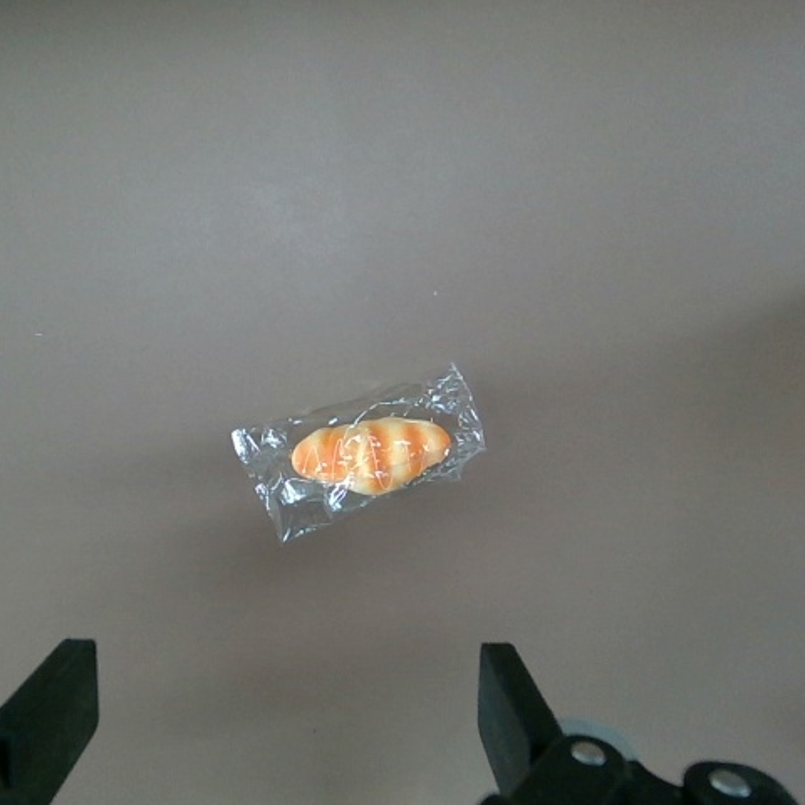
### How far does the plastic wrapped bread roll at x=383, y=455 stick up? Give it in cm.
It's 4.2 centimetres tall.

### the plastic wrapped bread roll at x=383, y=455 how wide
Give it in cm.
I'd say 6.0 centimetres.

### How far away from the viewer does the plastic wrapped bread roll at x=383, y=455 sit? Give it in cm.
That's 53.0 centimetres.

